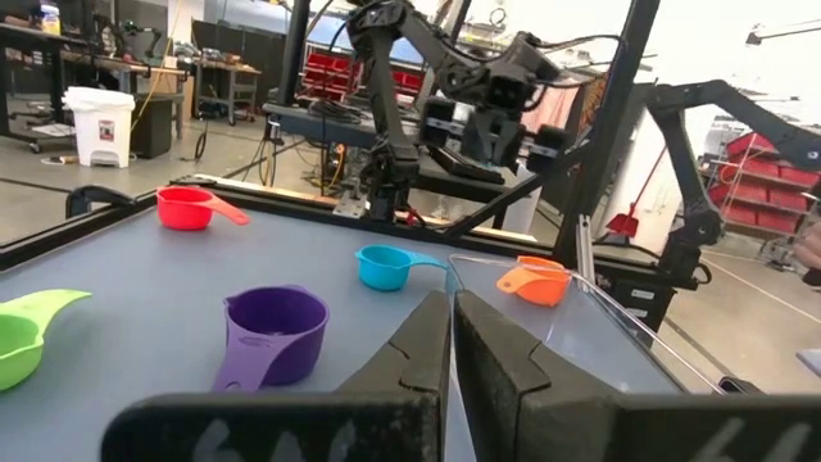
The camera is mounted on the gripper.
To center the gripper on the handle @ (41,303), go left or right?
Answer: left
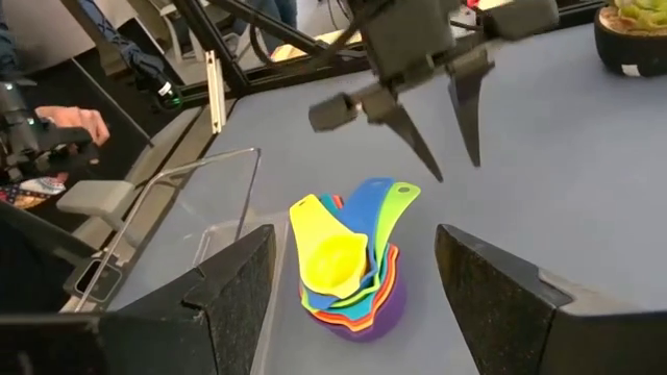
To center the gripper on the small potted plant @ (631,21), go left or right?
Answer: right
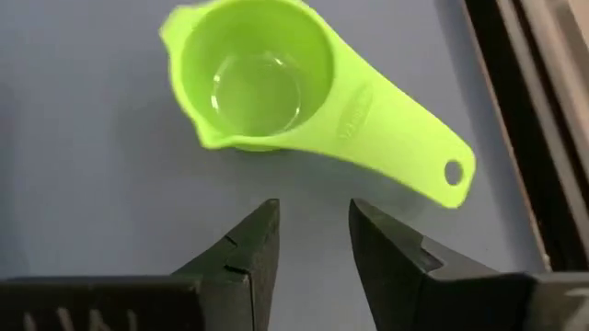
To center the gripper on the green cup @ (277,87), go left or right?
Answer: left
